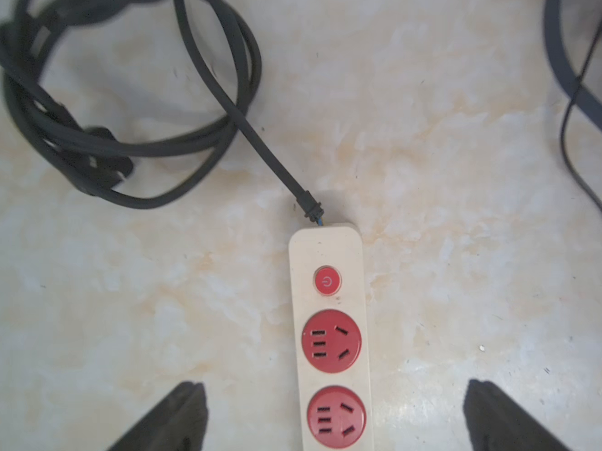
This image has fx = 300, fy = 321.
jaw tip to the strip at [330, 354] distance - 9.4 centimetres
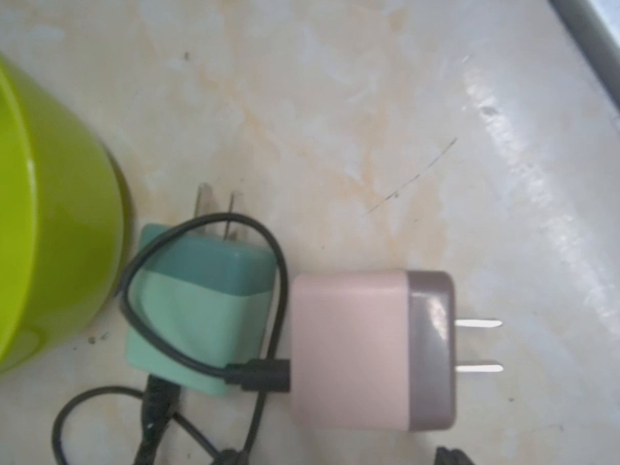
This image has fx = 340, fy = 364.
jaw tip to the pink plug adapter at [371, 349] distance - 3.1 centimetres
